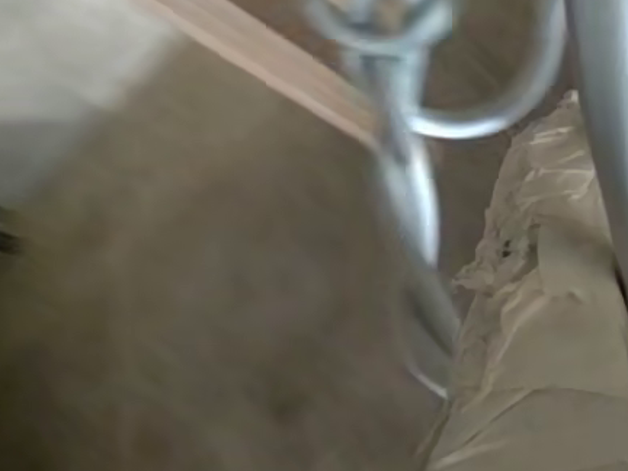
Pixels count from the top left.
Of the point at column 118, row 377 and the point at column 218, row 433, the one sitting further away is the point at column 118, row 377.
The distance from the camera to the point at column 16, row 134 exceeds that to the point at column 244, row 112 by 171 millimeters.
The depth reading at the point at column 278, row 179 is 784 millimeters.
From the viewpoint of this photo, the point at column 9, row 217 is 1077 millimeters away.
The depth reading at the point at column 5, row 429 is 919 millimeters.
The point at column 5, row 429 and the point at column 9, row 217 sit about 251 millimeters from each other.
